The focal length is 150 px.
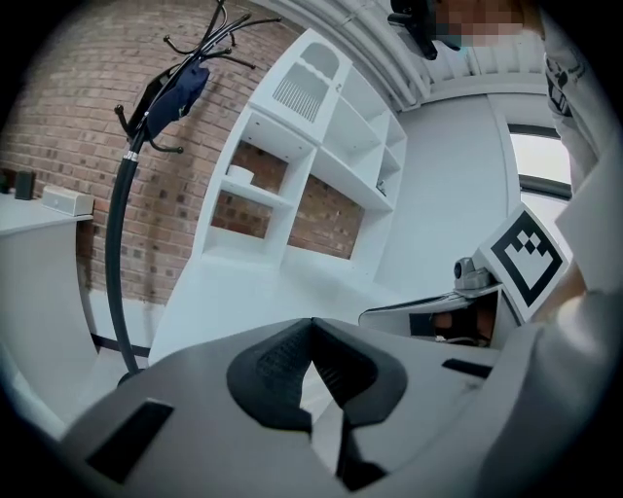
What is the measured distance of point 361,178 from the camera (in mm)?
694

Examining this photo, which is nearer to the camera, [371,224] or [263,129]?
[263,129]

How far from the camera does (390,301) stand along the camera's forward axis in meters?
0.623

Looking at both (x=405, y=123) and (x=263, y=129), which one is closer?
(x=263, y=129)

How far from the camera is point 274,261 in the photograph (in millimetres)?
562

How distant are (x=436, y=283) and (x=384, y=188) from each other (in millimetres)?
802

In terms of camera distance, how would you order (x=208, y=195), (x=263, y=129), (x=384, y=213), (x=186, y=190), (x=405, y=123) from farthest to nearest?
(x=405, y=123)
(x=384, y=213)
(x=186, y=190)
(x=263, y=129)
(x=208, y=195)

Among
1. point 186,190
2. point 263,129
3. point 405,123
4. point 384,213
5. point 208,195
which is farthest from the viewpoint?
point 405,123

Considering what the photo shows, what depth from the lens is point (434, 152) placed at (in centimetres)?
97.2

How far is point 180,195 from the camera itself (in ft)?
1.725

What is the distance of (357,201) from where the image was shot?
1.032m

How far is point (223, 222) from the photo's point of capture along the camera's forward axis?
2.169 ft

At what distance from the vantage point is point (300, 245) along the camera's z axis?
0.946 m

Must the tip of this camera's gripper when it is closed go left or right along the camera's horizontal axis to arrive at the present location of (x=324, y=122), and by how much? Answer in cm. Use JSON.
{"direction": "right", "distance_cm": 4.7}

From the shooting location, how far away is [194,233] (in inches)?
23.50

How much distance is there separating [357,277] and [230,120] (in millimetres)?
1163

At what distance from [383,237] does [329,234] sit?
15.01 inches

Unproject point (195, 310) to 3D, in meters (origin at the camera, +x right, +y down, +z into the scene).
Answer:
(-0.181, 0.101, 0.186)

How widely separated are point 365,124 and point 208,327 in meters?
1.015

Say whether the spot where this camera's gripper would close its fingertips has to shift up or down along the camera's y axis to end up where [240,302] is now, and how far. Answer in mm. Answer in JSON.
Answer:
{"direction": "down", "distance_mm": 58}

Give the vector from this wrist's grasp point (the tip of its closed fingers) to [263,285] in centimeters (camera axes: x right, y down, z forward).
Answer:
(-13.6, 5.2, 27.1)

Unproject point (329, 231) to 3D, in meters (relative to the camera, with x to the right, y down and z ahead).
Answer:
(0.134, -0.111, 1.060)

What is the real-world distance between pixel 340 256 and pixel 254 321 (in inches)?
40.11

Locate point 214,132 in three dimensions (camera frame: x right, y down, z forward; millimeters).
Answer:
(-465, -550, 532)

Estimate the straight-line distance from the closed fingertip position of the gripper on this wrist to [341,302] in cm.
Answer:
36.4

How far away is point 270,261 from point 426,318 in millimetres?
553

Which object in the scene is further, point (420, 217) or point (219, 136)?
point (420, 217)
